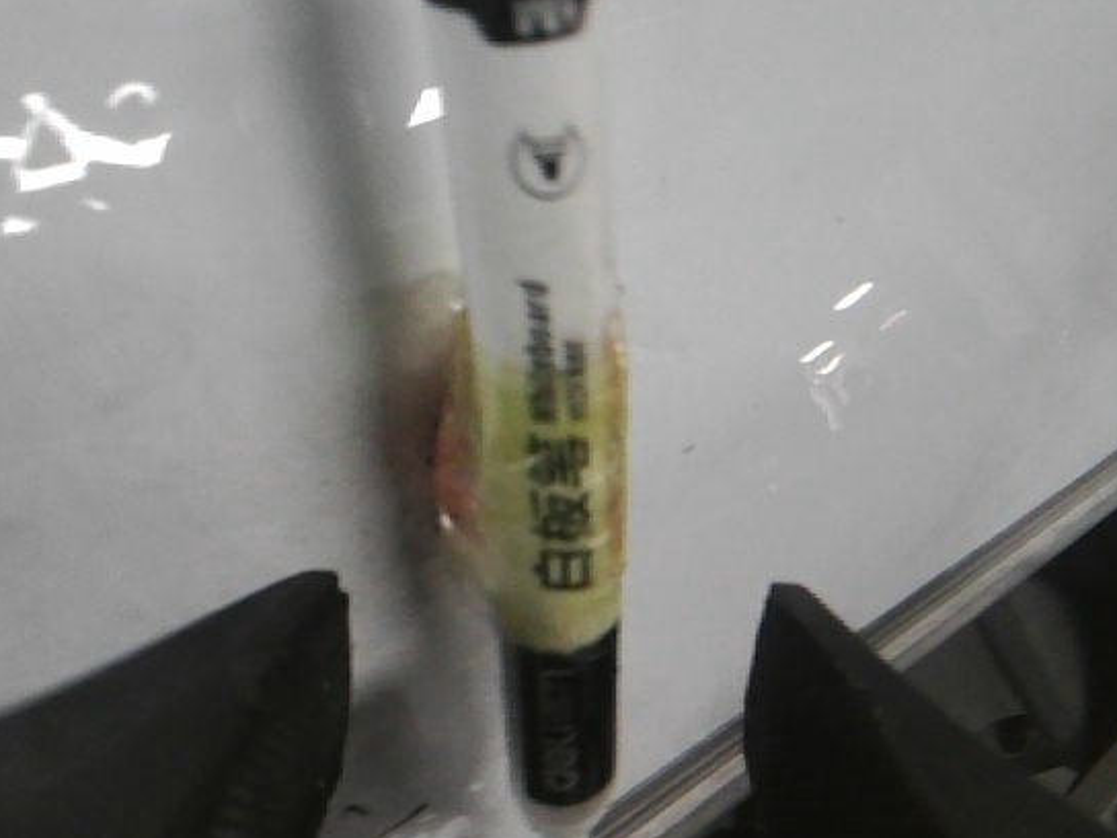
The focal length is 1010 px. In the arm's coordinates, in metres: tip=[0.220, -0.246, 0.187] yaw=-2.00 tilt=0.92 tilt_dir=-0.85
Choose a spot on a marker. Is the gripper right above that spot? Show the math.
Marker: pixel (547, 471)
Where the gripper would land: (547, 653)
Offset right in the image ~ -0.013 m
Offset up in the image ~ 0.013 m
Image right, in the arm's axes = (cos(yaw), sin(yaw)) = (cos(-2.00), sin(-2.00)) = (-0.416, -0.909)
Image up, in the arm's axes = (-sin(yaw), cos(yaw)) = (0.909, -0.416)
Move = offset right * image right + offset up * image up = -0.013 * (-0.416, -0.909) + 0.013 * (0.909, -0.416) = (0.017, 0.006) m
Target = tip + move = (0.220, -0.246) + (0.017, 0.006) = (0.237, -0.240) m
Length of the move = sqrt(0.017**2 + 0.006**2) = 0.018 m
Lined up (within 0.02 m)? 0.018 < 0.02, so yes
